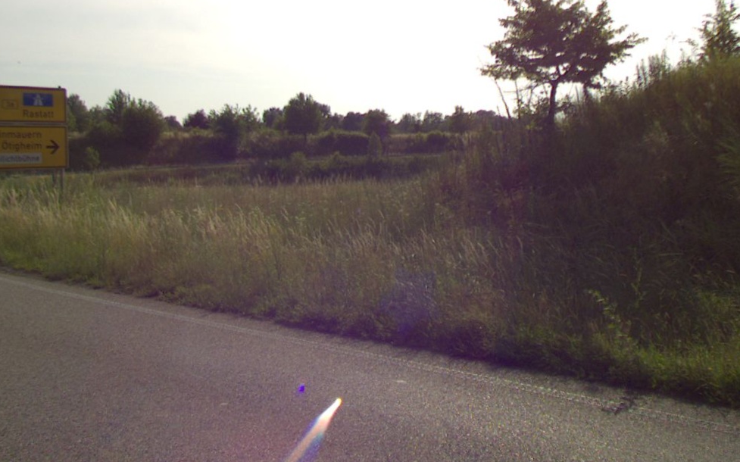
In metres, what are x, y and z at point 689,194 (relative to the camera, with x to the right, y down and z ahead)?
(3.88, -0.44, 9.22)

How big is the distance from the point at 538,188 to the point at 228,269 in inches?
184

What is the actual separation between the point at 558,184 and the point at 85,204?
36.2ft

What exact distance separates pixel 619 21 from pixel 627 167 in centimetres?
460

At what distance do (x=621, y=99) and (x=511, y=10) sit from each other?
2.62 metres

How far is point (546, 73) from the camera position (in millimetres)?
13673

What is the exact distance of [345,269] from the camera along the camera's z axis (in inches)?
380

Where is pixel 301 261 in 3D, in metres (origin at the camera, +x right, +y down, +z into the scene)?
(-0.90, 0.38, 10.04)

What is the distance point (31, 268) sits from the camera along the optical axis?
12217 mm

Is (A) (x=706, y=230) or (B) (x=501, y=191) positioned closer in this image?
(A) (x=706, y=230)

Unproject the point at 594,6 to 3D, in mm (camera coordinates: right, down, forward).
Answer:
(3911, -3801, 12902)

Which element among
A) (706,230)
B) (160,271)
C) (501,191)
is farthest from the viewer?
(501,191)

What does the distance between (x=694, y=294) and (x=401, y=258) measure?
3312 millimetres

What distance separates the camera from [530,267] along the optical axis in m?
8.13

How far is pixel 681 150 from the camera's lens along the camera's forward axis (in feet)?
32.3

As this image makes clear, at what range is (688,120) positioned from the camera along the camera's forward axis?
10.1m

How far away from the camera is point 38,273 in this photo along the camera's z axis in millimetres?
11490

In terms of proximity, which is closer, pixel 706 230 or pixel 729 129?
pixel 706 230

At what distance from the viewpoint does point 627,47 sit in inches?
546

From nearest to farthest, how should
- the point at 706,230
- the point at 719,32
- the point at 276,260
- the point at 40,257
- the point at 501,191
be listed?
the point at 706,230
the point at 276,260
the point at 501,191
the point at 40,257
the point at 719,32

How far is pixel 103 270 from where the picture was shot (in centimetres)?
1117

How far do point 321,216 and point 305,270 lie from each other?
3568 mm

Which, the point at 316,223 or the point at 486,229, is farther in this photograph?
the point at 316,223
